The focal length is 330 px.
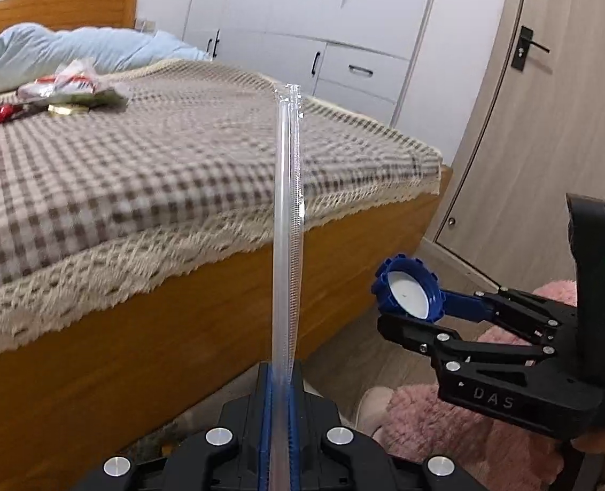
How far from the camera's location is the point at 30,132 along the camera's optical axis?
0.794 ft

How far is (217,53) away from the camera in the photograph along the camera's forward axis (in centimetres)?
181.2

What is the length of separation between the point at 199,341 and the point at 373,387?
52.3 centimetres

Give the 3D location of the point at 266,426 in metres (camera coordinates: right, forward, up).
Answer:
(-0.009, 0.081, -0.050)

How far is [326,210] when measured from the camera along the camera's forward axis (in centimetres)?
33.5

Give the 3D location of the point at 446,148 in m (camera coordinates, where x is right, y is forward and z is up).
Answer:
(0.581, 1.204, 0.407)

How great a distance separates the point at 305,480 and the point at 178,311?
19.6cm

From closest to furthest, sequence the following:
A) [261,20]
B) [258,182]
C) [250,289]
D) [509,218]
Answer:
[258,182], [250,289], [509,218], [261,20]

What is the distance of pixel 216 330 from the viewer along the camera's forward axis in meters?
0.292

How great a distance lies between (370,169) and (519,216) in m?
1.022

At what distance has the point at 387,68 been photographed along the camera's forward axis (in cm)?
123.9

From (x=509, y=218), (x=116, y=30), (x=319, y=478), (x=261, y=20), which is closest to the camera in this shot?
(x=319, y=478)

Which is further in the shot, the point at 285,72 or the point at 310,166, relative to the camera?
the point at 285,72

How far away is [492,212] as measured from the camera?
45.53 inches

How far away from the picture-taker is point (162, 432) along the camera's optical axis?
0.962ft

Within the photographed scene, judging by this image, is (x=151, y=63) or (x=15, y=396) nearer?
(x=15, y=396)

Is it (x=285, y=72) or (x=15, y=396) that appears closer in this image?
(x=15, y=396)

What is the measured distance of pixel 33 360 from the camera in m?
0.138

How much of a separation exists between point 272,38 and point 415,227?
141.9 centimetres

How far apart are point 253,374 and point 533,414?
1.189ft

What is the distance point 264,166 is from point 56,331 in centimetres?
20.9

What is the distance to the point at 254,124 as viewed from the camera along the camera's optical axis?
0.429m

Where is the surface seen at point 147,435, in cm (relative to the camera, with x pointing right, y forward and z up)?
(-16.6, 28.1, -20.1)
